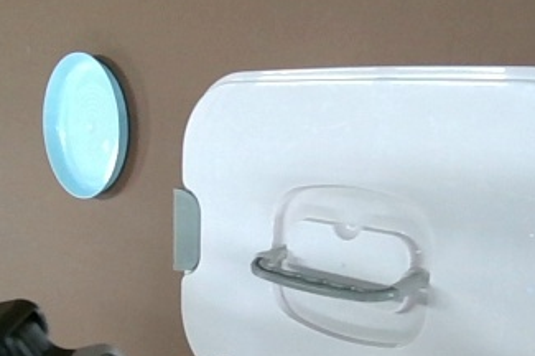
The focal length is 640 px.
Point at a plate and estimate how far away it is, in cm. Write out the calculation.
Position in the image: (86, 112)
Endpoints: (85, 53), (85, 198)
Size in the image = 198 − 53 = 145 px
Actual size ≈ 18.6 cm
Depth = focal length × actual size ÷ size in the image = 640 × 18.6 ÷ 145 = 82.1 cm
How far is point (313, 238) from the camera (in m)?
0.42
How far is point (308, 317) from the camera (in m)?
0.43
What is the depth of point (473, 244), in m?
0.35
